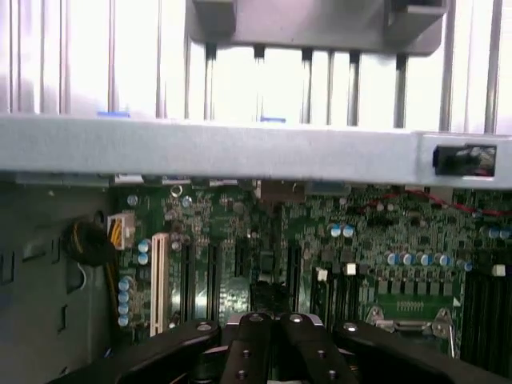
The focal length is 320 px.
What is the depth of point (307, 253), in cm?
24.5
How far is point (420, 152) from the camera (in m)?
0.09
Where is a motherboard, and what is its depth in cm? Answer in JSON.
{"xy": [379, 255], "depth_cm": 24.7}
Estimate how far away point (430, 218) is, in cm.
24.7
